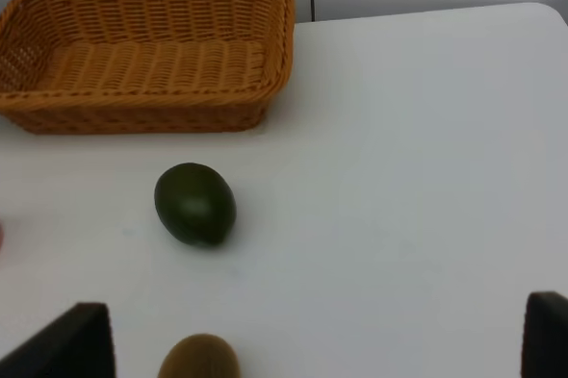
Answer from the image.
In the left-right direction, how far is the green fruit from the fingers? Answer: I need to move sideways to line up with the green fruit, and the move is 8.1 cm to the left.
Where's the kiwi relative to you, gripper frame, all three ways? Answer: In the tool frame, the kiwi is offset from the fingertips by 6.4 cm to the left, 16.6 cm down and 17.9 cm forward.
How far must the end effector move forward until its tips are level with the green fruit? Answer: The axial distance from the jaws to the green fruit is 29.2 cm.
